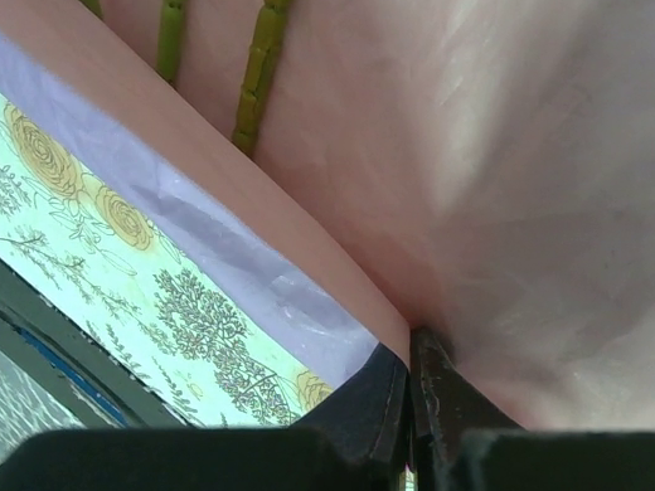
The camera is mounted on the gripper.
How far are the spot at (598, 141) and the spot at (432, 118) from each other (centimeters)? Reply in plain English.
The distance is about 3.4 centimeters.
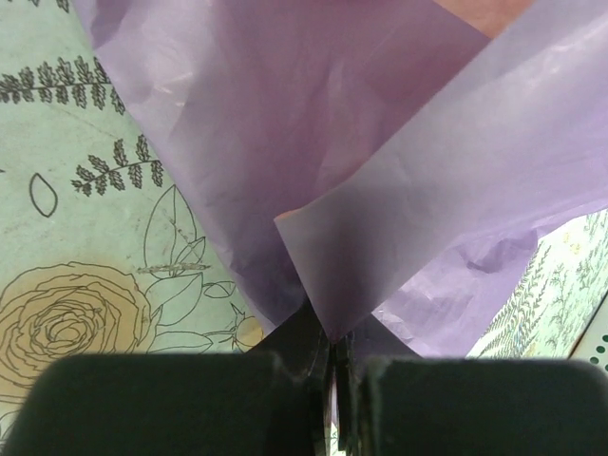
How far are the spot at (559, 91) and the spot at (333, 254) from each other (centimeters)? Reply in plain English.
The distance is about 9.3 centimeters.
